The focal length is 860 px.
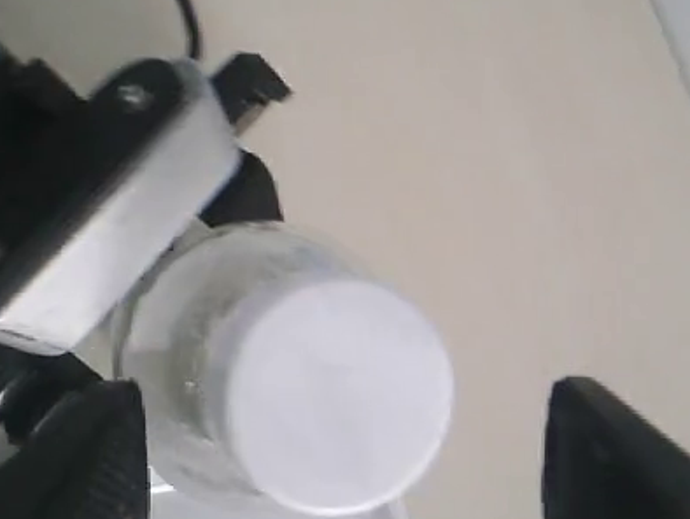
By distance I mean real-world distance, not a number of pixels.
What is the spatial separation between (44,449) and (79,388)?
178 millimetres

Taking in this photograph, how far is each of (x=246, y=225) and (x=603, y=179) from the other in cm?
27.6

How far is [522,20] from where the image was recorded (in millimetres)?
451

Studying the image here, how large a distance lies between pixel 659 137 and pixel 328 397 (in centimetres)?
38.0

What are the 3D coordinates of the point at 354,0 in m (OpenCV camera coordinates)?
(0.005, -0.127, 0.419)

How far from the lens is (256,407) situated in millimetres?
136

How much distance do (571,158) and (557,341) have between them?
0.312ft

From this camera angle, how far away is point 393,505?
1.211 ft

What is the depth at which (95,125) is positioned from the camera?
19.0cm

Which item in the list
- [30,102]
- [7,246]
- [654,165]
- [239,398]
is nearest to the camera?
[239,398]

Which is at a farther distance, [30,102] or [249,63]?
[249,63]

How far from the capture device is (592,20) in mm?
467

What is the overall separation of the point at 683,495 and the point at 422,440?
0.06 metres

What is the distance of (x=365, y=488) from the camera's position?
0.455 feet

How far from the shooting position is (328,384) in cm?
13.8

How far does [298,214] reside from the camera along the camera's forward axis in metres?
0.39

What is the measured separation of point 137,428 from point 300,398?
0.03 m

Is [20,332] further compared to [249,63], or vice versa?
[249,63]

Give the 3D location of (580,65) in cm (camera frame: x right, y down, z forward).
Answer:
(12.6, -10.3, 45.7)

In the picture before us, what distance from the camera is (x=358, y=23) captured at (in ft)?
1.37

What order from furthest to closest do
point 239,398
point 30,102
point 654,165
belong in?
point 654,165 → point 30,102 → point 239,398

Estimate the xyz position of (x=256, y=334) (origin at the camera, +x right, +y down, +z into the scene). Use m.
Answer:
(-0.014, 0.012, 0.137)
